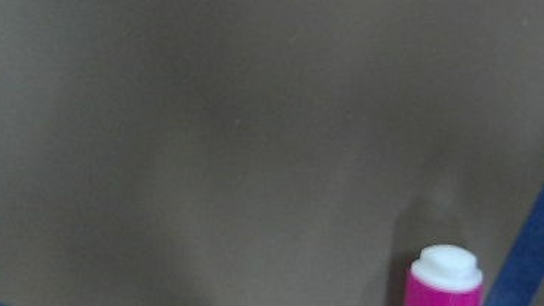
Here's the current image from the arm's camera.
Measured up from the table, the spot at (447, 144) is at 0.0 cm.
